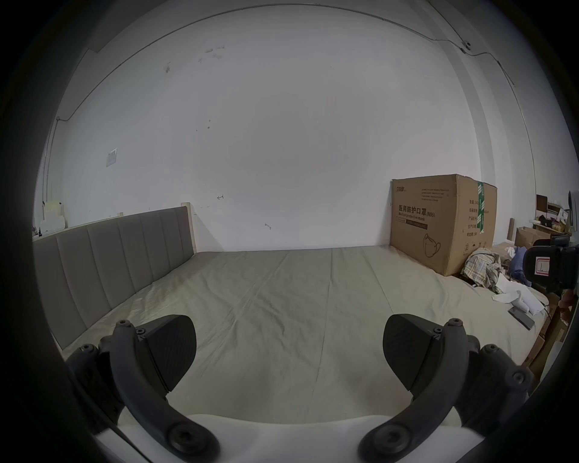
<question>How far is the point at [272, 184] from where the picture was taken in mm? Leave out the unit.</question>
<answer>1104</answer>
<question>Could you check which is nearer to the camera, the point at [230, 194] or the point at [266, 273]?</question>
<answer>point at [266, 273]</answer>
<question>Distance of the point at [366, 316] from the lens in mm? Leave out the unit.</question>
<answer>453</answer>
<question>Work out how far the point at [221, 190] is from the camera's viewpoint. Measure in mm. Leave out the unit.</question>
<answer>1115</answer>
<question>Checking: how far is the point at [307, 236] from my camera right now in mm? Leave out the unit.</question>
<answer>1173</answer>
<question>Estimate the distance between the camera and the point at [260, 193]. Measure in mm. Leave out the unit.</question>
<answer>1119</answer>
